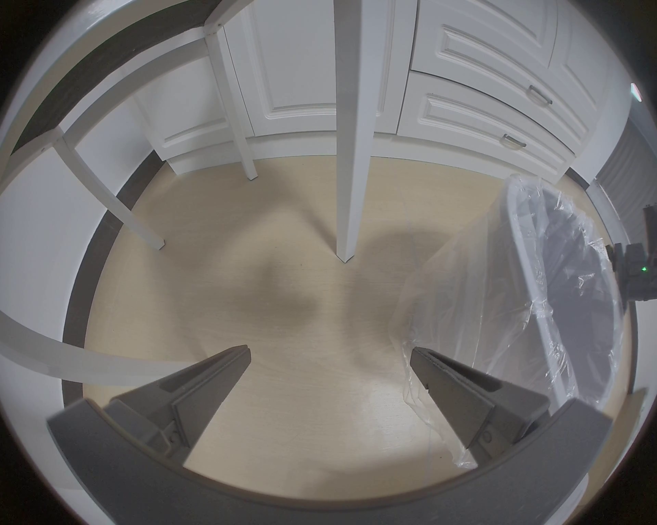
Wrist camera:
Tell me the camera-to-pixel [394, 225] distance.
The estimated depth of pixel [394, 225] from the camera is 14.7 inches.

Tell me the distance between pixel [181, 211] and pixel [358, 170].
Measured point to point, pixel [181, 211] and pixel [358, 170] are 21.6 inches apart.

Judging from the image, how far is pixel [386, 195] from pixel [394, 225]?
The vector from pixel [386, 195] to pixel [394, 225] has a length of 3.7 inches.

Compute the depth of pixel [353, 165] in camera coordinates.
Looking through the camera, pixel [353, 165] is about 6.0 inches away.

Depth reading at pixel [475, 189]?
From the lens, pixel [475, 189] is about 17.0 inches away.

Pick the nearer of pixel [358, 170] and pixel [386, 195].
Weighing pixel [358, 170] against pixel [386, 195] for camera distance, the nearer is pixel [358, 170].

